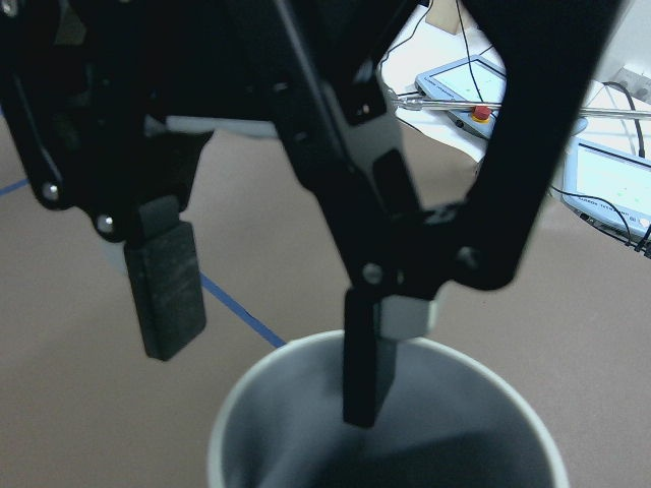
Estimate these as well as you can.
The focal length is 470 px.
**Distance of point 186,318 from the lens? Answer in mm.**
About 152 mm

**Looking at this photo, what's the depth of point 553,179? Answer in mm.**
About 87 mm

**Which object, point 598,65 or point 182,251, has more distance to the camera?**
Point 182,251

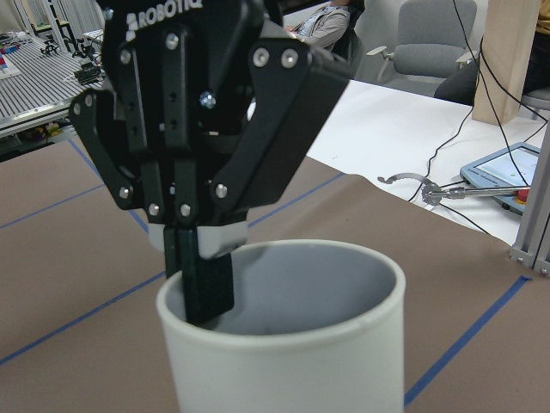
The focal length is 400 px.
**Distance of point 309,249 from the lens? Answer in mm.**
About 178 mm

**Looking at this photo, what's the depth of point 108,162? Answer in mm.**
About 177 mm

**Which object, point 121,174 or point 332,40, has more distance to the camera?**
Point 332,40

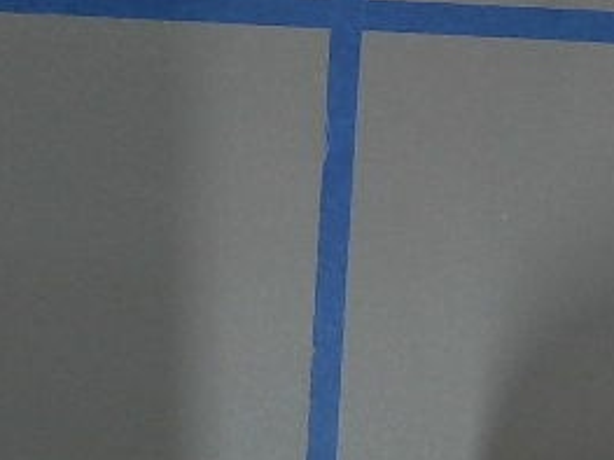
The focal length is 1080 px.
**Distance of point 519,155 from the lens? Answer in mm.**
About 344 mm

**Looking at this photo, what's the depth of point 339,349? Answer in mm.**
About 353 mm

